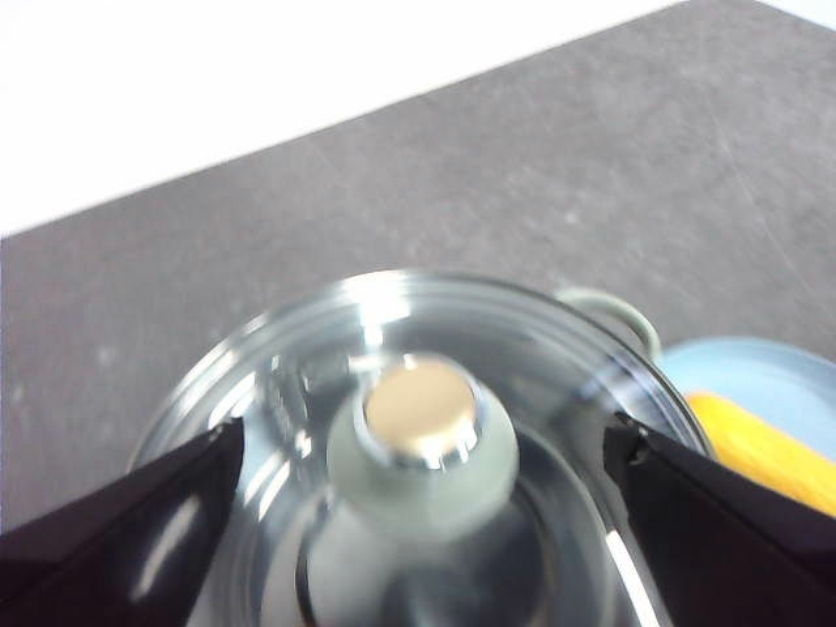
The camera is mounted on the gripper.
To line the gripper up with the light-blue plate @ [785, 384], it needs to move 25.1 cm right.
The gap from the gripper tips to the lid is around 7.2 cm.
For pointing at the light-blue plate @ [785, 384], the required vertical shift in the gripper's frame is down.
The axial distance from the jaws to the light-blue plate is 26.0 cm.
